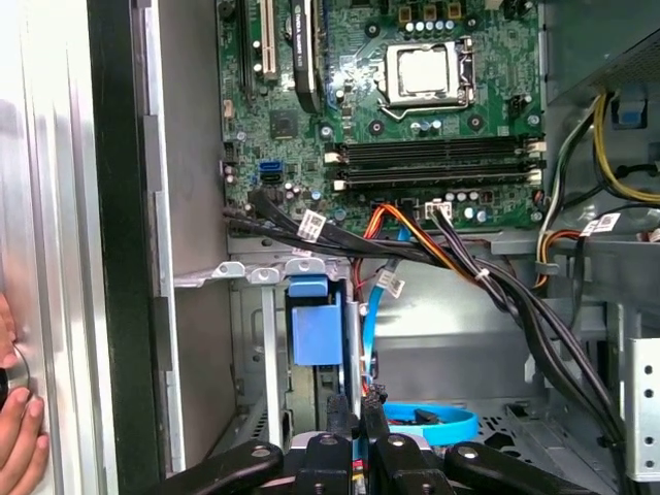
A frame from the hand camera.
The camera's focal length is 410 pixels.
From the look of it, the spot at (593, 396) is 8in from the camera.
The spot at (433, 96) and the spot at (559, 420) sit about 10in from each other.
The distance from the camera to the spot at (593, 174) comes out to 12in.
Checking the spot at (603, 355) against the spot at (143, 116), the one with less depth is the spot at (143, 116).
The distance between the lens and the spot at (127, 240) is 6in.
